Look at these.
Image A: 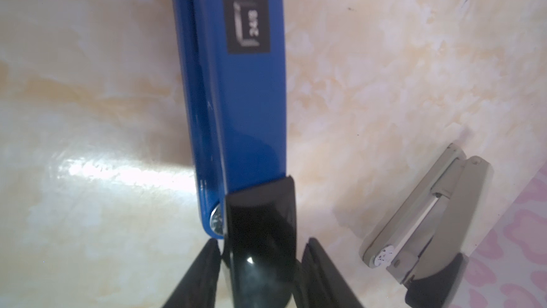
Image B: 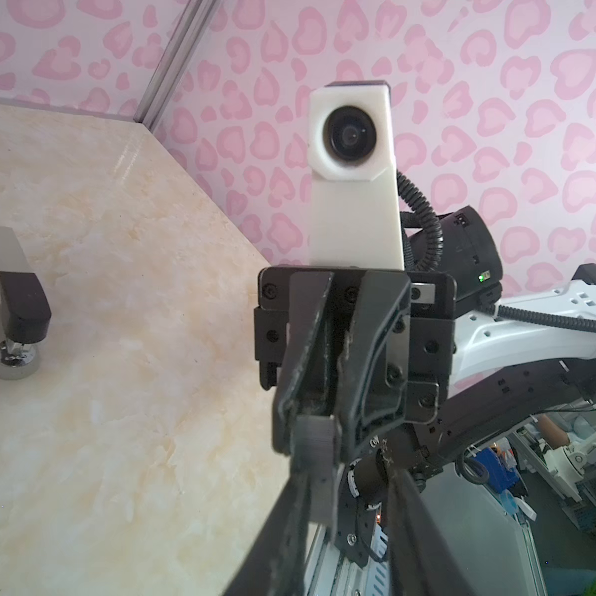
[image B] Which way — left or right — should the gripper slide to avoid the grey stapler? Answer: Right
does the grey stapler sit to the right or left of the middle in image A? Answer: Right
